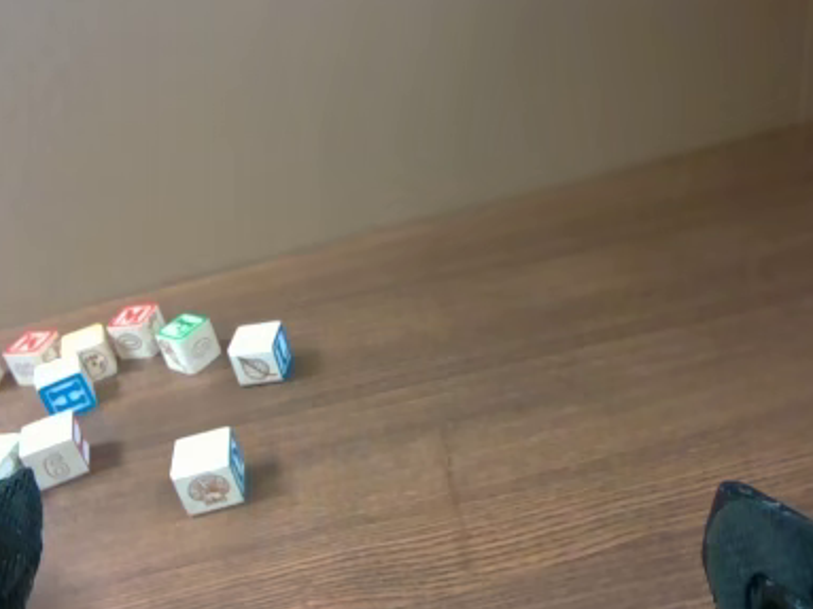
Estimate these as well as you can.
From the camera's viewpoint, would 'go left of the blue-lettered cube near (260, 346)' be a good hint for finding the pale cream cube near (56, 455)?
Yes.
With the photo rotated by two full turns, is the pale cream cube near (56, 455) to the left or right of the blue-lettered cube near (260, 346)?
Left.
